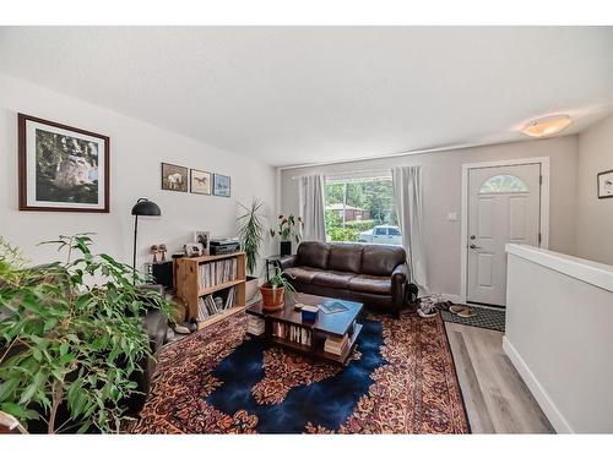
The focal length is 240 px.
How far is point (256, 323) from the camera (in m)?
2.15
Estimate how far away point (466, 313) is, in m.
2.86
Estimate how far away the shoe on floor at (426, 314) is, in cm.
279.9
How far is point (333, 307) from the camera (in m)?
2.16
